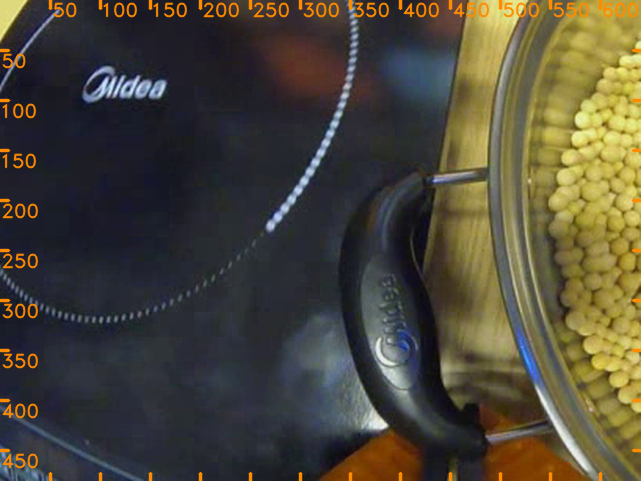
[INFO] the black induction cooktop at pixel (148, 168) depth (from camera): 166 mm
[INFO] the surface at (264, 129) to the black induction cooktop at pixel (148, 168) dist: 45 mm
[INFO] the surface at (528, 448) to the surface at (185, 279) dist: 111 mm
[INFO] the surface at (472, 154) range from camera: 172 mm
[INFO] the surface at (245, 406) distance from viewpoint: 138 mm
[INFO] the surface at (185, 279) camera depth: 152 mm
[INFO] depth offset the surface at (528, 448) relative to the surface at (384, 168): -38 mm
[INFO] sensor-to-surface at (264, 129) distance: 157 mm
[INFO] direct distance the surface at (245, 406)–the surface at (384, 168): 88 mm
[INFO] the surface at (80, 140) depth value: 179 mm
